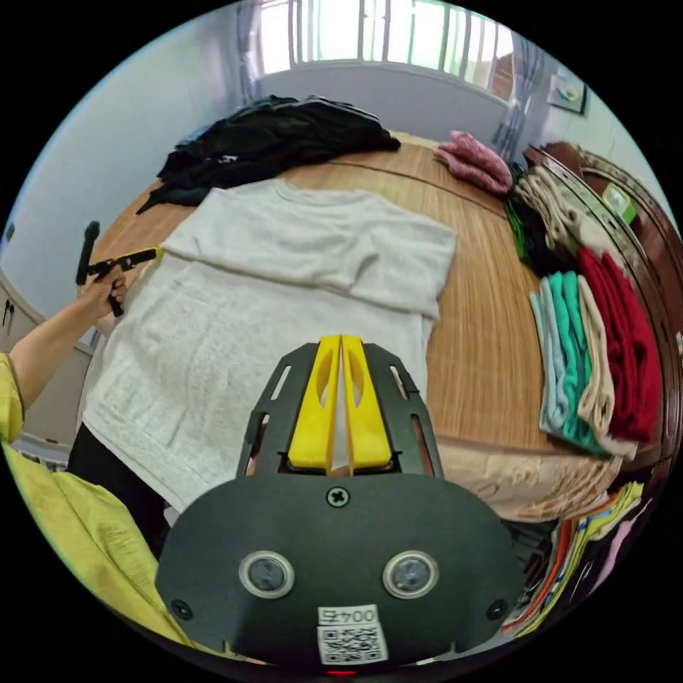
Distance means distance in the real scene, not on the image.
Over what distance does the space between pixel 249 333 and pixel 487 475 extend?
1.406 feet

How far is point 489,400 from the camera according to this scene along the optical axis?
0.255 metres

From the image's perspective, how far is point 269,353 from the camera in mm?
272

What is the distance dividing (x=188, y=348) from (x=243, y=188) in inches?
20.51

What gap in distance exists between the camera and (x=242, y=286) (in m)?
0.319

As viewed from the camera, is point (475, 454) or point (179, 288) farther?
point (179, 288)

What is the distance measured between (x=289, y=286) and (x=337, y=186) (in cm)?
40.5

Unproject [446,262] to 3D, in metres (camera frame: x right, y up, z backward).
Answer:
(0.197, 0.163, -0.327)

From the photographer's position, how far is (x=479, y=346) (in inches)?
11.49

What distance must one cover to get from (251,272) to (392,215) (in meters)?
0.333

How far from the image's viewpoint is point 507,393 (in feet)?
0.847

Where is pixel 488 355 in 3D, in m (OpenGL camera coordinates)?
(0.249, -0.013, -0.285)

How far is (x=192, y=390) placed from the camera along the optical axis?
25.8 centimetres

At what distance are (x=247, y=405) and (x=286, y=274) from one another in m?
0.217

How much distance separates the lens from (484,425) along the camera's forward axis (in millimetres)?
241

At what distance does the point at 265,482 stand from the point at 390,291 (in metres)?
0.299

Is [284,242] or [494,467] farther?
[284,242]

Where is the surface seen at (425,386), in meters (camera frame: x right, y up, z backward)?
(0.110, -0.051, -0.246)

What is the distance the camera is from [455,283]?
342 mm

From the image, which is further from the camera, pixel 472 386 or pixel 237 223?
pixel 237 223

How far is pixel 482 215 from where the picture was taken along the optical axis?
459mm
